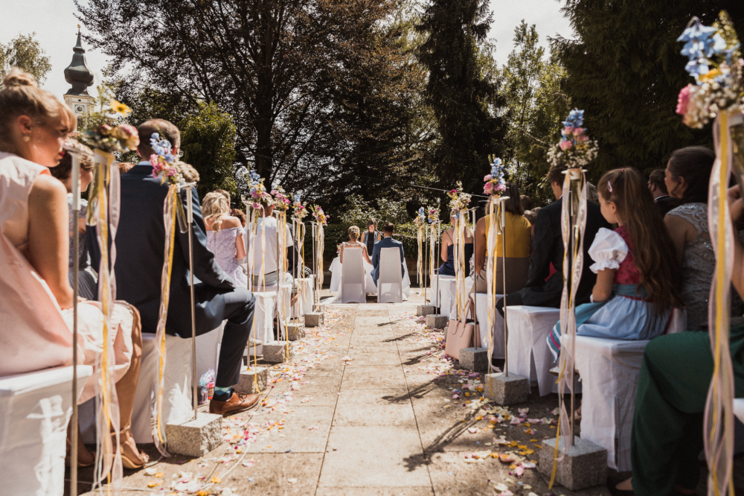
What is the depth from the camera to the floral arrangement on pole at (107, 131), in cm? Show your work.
Edges: (80, 132), (137, 132)
Actual size parallel to the image plane ≈ 23.2 cm
Size in the image = 137 - 80 = 57 px
Focal length ≈ 480 px
Depth = focal length · actual size / size in the image = 480 · 23.2 / 57 = 195.4 cm
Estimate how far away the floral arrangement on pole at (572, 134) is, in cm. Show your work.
Edges: (574, 109), (574, 168)
Actual size parallel to the image plane ≈ 29.4 cm
Size in the image = 168 - 109 = 59 px
Depth = focal length · actual size / size in the image = 480 · 29.4 / 59 = 239.2 cm
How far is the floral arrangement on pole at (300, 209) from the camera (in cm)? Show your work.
Edges: (300, 195), (299, 220)
Actual size parallel to the image plane ≈ 33.3 cm
Size in the image = √((300 - 299)² + (220 - 195)²) = 25 px
Depth = focal length · actual size / size in the image = 480 · 33.3 / 25 = 639.4 cm
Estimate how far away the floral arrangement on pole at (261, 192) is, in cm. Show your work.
Edges: (254, 170), (263, 206)
Actual size parallel to the image plane ≈ 34.8 cm
Size in the image = √((263 - 254)² + (206 - 170)²) = 37 px
Depth = focal length · actual size / size in the image = 480 · 34.8 / 37 = 451.5 cm
